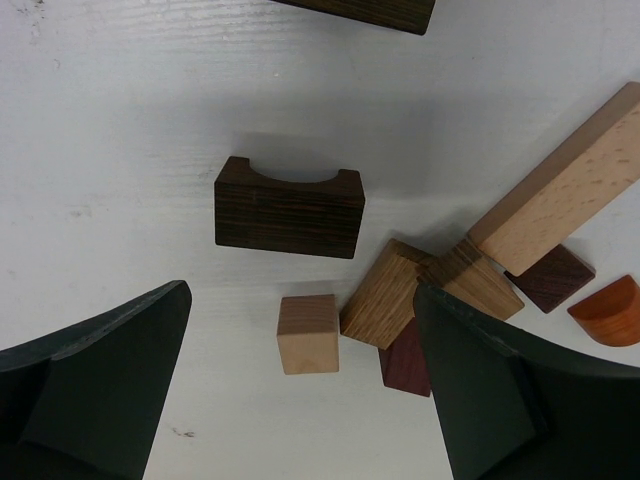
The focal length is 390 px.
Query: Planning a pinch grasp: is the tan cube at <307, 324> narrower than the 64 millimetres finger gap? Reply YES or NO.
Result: YES.
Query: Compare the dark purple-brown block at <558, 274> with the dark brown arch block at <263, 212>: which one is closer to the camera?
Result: The dark brown arch block.
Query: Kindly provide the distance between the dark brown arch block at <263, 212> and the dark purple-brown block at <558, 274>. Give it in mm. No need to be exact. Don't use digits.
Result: One hundred forty-nine millimetres.
